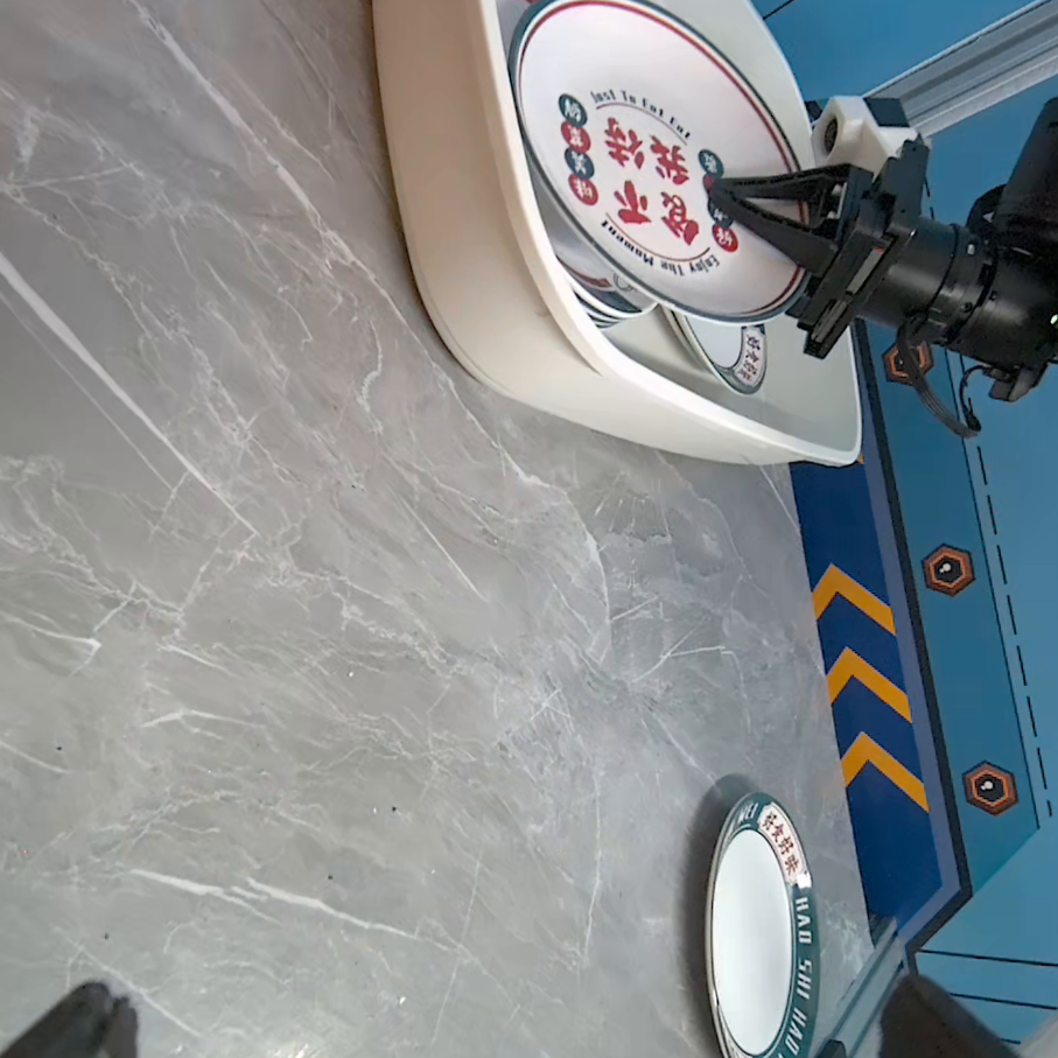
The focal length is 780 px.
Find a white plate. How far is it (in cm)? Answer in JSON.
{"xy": [639, 112], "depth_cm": 44.9}
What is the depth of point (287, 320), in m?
0.321
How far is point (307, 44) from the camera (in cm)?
35.4
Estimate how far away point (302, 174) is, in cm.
34.0
